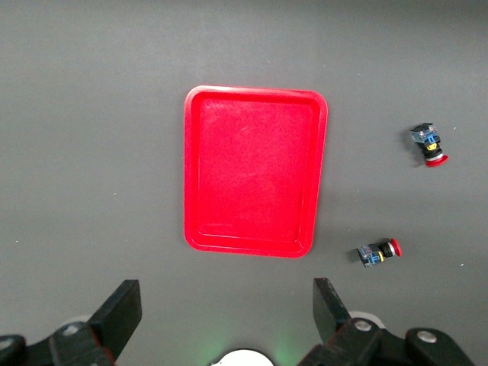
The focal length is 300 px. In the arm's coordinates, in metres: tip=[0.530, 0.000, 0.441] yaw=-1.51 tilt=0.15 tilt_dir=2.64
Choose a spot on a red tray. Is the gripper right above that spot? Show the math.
Red tray: pixel (255, 178)
Going straight down, the gripper lands at: (259, 169)
Offset right in the picture ≈ -0.007 m
Offset up in the picture ≈ -0.020 m
Picture right, in the arm's axes = (cos(yaw), sin(yaw)) = (cos(-1.51), sin(-1.51)) = (0.061, -0.998)
Picture up, in the arm's axes = (-sin(yaw), cos(yaw)) = (0.998, 0.061)
Move = offset right × picture right + offset up × picture up = -0.007 × (0.061, -0.998) + (-0.020) × (0.998, 0.061) = (-0.020, 0.006) m
New position = tip + move = (0.530, 0.000) + (-0.020, 0.006) = (0.510, 0.006) m
Length of the move = √((-0.020)² + 0.006²) = 0.021 m
Lined up (within 0.02 m)? 0.021 ≥ 0.02, so no
